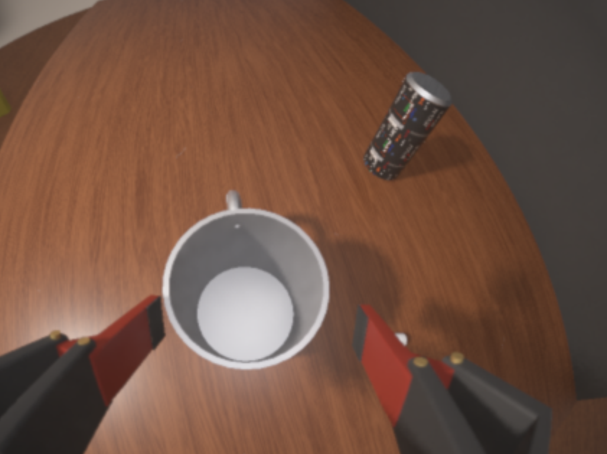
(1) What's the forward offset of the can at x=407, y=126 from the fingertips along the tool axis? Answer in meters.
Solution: About 0.133 m.
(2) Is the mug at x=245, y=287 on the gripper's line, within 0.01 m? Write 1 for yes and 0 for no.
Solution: 0
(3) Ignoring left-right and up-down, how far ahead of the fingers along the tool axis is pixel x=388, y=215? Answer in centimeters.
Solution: About 18.0 cm.
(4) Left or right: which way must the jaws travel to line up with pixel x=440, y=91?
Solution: Right.
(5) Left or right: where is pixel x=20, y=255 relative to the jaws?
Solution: Left.
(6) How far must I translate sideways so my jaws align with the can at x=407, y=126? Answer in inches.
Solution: Right 5.4 in.
